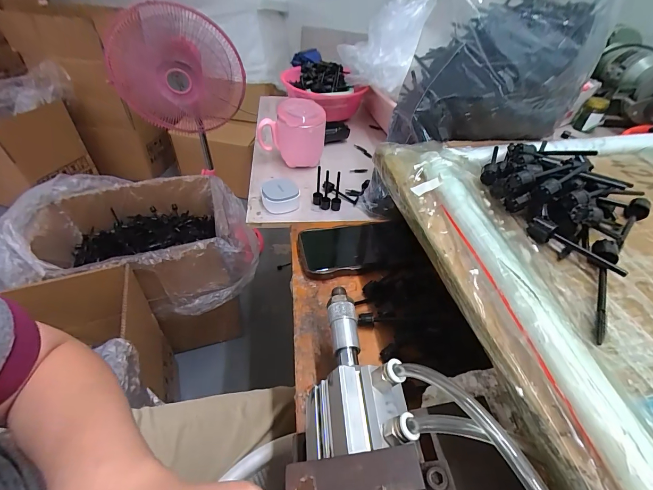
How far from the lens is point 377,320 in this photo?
33.7cm

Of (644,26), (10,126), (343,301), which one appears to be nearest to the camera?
(343,301)

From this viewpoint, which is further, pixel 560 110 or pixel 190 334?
pixel 190 334

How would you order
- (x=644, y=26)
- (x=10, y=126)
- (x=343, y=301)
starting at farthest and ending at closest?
1. (x=10, y=126)
2. (x=644, y=26)
3. (x=343, y=301)

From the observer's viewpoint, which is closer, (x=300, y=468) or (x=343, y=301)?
(x=300, y=468)

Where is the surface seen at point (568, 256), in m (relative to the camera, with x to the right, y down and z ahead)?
(0.176, 0.009, 0.231)

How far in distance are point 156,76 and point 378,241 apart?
2.479ft

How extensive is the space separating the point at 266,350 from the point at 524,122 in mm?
981

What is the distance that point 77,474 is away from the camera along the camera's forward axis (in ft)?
0.578

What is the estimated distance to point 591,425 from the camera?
0.455 ft

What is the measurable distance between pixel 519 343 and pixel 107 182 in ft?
3.680

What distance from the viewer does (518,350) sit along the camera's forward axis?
17.3 centimetres

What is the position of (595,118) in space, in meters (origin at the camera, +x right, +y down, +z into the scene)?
(0.621, -0.291, 0.734)

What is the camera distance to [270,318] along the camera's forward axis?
3.700 ft

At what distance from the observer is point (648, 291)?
0.695ft

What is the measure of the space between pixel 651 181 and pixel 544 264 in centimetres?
20.8

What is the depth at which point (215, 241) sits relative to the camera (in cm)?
80.7

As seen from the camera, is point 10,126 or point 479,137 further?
point 10,126

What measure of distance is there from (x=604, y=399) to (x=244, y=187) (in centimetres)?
170.3

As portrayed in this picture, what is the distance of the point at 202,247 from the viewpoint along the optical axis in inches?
31.31

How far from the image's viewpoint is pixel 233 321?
111.3 cm

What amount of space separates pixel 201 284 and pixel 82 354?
0.582 metres

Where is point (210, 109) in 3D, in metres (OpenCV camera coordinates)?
(-0.389, -0.456, 1.088)
